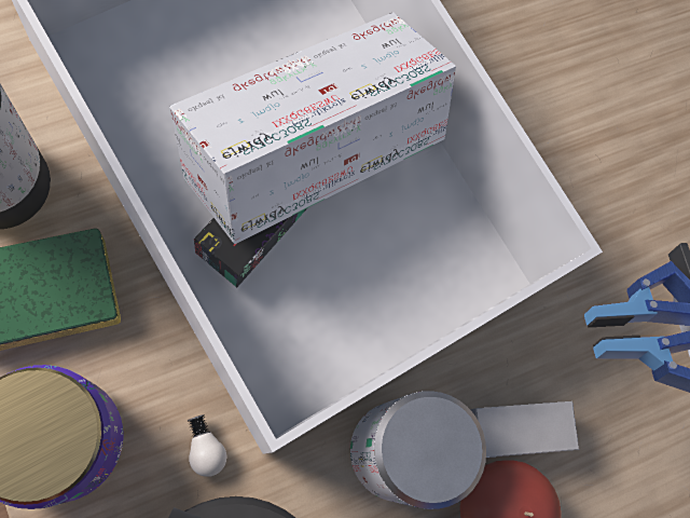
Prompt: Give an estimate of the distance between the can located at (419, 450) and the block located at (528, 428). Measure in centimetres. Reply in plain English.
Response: I get 11.8 cm.

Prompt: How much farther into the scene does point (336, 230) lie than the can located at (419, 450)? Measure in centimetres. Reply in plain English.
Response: by 13.9 cm

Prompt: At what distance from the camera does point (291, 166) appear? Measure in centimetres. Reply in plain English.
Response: Looks like 54.0 cm.

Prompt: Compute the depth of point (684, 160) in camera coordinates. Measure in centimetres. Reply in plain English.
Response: Approximately 72.9 cm.

